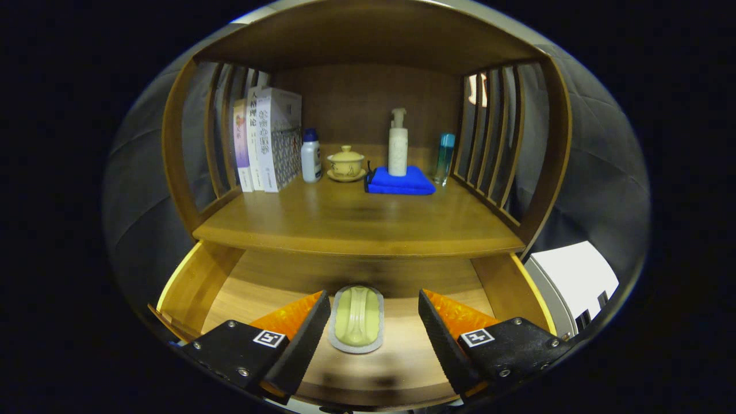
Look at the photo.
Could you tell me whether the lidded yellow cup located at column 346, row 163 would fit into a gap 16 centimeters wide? Yes
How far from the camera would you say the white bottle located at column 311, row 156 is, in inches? About 14.3 inches
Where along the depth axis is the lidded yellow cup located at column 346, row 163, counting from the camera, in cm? About 37.1 centimeters
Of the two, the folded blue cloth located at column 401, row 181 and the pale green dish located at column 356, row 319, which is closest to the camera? The pale green dish
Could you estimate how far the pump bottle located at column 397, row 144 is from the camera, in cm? About 38.8 centimeters
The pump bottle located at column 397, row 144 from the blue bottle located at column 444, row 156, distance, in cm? About 11.5 centimeters
